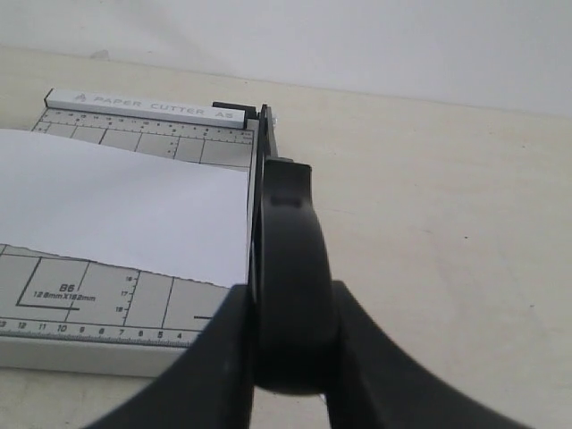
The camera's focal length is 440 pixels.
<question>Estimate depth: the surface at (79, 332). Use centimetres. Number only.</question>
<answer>23.7</answer>
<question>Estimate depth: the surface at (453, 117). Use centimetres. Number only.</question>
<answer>54.1</answer>
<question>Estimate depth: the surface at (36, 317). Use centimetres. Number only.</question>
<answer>24.0</answer>
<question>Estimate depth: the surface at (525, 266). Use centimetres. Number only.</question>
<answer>36.6</answer>
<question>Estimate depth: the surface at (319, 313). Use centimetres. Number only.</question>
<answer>8.9</answer>
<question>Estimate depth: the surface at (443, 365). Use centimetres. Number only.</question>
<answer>29.2</answer>
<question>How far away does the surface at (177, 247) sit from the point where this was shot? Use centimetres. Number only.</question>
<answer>28.7</answer>
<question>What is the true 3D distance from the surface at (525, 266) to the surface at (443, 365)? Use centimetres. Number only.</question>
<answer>13.1</answer>
